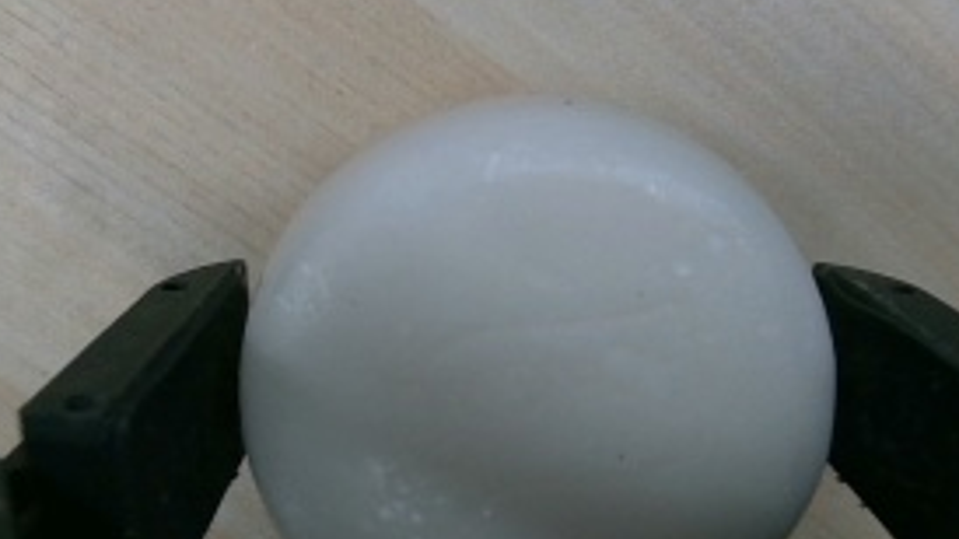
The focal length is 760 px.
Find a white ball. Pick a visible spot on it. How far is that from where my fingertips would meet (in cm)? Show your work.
Where the fingertips would meet: at (520, 302), depth ≈ 11.2 cm
White ball: at (537, 369), depth ≈ 7.3 cm
Forward = object depth - fingertip depth = 7.3 - 11.2 = -3.9 cm
Right of the fingertips ≈ -0.1 cm
Down from the fingertips ≈ 0.4 cm
Distance = √(forward² + right² + down²) = √((-3.9)² + (-0.1)² + 0.4²) = 3.9 cm
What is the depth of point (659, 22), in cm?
11.0
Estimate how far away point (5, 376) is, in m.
0.12
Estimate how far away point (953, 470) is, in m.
0.07
